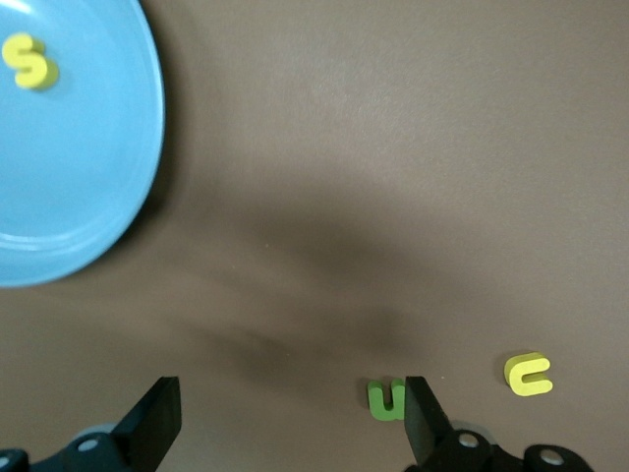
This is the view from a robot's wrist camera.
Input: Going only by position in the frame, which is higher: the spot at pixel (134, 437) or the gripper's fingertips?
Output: the gripper's fingertips
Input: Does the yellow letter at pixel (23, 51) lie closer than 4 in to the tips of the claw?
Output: no
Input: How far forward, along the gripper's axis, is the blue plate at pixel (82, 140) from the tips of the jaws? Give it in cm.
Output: roughly 4.9 cm
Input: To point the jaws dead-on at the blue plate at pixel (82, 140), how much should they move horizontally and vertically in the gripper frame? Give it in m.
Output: 0.117 m left, then 0.112 m up
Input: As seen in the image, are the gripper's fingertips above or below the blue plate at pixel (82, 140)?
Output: below
